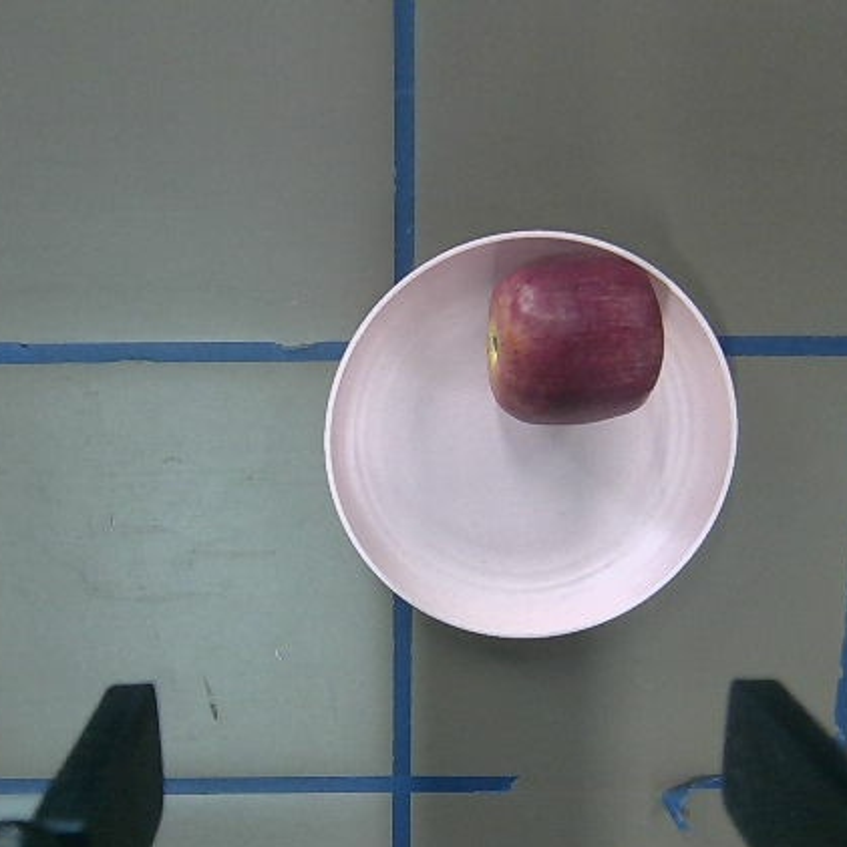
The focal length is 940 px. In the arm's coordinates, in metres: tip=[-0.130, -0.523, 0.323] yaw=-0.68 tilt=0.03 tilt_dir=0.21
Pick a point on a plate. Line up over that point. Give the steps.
Plate: pixel (518, 524)
Going straight down, the gripper lands at: (399, 442)
Offset right in the image: about 0.059 m
Offset up in the image: about -0.043 m
Image right, in the arm's axes = (cos(yaw), sin(yaw)) = (cos(-0.68), sin(-0.68)) = (0.778, -0.629)
Image up, in the arm's axes = (-sin(yaw), cos(yaw)) = (0.629, 0.778)
Move = offset right * image right + offset up * image up = 0.059 * (0.778, -0.629) + (-0.043) * (0.629, 0.778) = (0.019, -0.071) m
New position = tip + move = (-0.130, -0.523) + (0.019, -0.071) = (-0.111, -0.594) m
Length of the move = sqrt(0.019^2 + (-0.071)^2) = 0.073 m
Lined up already (within 0.02 m)? 0.073 >= 0.02, so no
